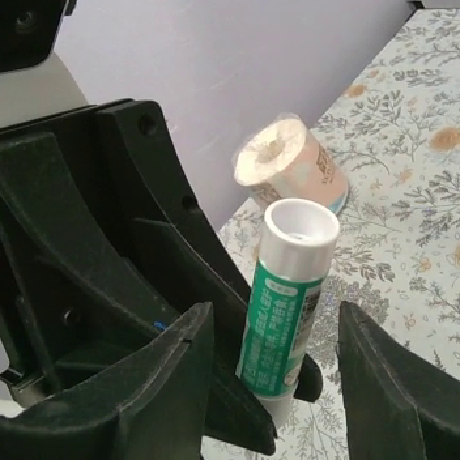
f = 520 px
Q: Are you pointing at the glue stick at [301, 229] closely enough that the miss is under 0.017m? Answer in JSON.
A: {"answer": false}
